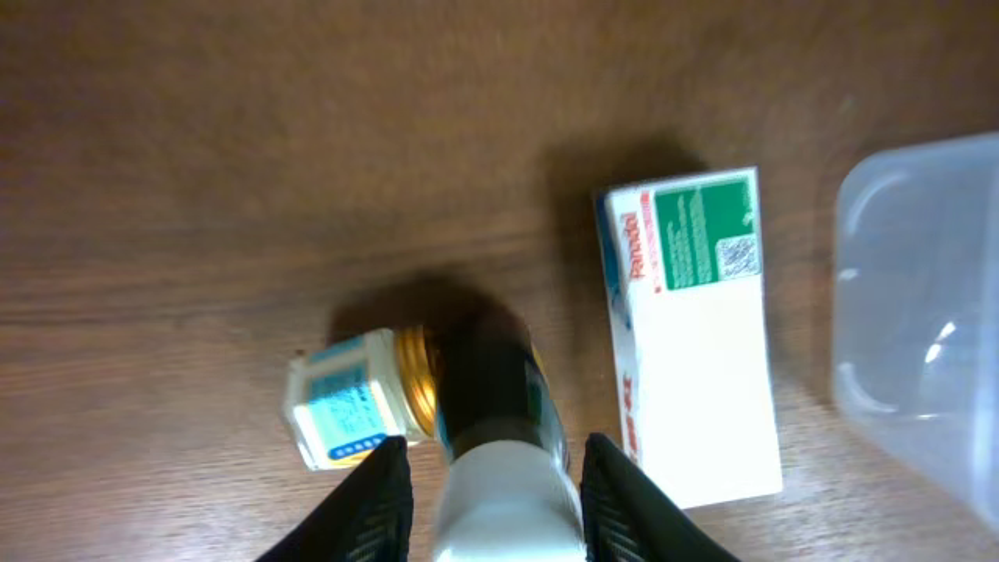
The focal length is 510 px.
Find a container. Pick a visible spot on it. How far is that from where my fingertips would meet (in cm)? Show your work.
Where the fingertips would meet: at (495, 461), depth: about 9.5 cm
Container: at (917, 208), depth: about 20.3 cm
Ahead = object depth - fingertip depth = 20.3 - 9.5 = 10.8 cm
Right of the fingertips: about 16.9 cm
Down from the fingertips: about -6.4 cm
Straight-line distance = sqrt(ahead^2 + right^2 + down^2) = sqrt(10.8^2 + 16.9^2 + (-6.4)^2) = 21.1 cm
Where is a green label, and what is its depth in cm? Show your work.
Location: (706, 213)
Edge pixels: (699, 187), (716, 282)
Apparent size = sqrt((716 - 699)^2 + (282 - 187)^2) = 97 px
Physical size: about 3.3 cm
Distance from the camera = focal length * physical size / apparent size = 510 * 3.3 / 97 = 17.4 cm
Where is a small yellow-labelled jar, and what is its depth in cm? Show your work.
Location: (362, 397)
Edge pixels: (290, 424), (433, 373)
Apparent size = sqrt((433 - 290)^2 + (424 - 373)^2) = 152 px
Physical size: about 4.8 cm
Distance from the camera = focal length * physical size / apparent size = 510 * 4.8 / 152 = 16.1 cm
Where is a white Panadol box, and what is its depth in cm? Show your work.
Location: (681, 247)
Edge pixels: (616, 349), (765, 332)
Apparent size = sqrt((765 - 616)^2 + (349 - 332)^2) = 150 px
Physical size: about 5.2 cm
Distance from the camera = focal length * physical size / apparent size = 510 * 5.2 / 150 = 17.7 cm
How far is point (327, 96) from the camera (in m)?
0.183
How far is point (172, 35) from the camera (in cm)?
17.7
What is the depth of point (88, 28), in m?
0.175
